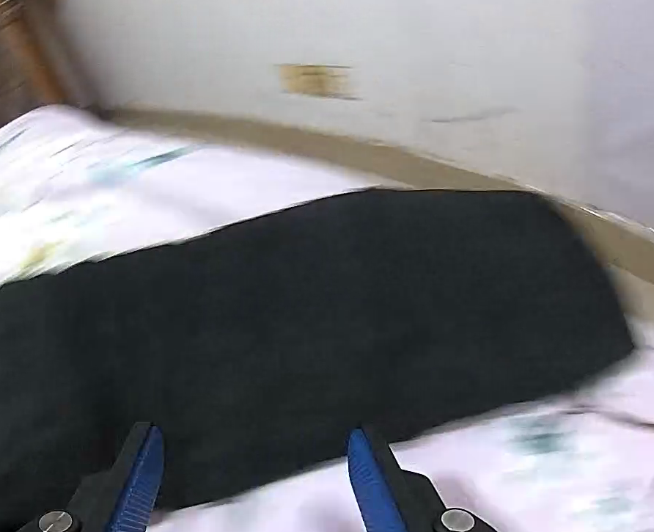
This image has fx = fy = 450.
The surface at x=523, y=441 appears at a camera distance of 151 mm.
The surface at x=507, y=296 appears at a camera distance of 187 mm.
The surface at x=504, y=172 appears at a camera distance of 918 mm.
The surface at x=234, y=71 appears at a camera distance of 1348 mm.
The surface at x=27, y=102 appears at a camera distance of 2417 mm.
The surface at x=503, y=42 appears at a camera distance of 723 mm.
